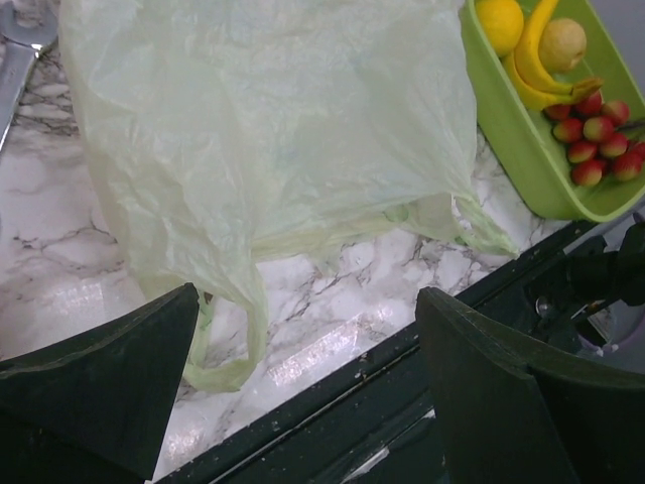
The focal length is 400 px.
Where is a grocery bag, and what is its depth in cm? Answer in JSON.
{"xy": [256, 130], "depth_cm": 36.1}
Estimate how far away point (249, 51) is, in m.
0.361
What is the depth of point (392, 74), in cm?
37.3
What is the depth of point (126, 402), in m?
0.094
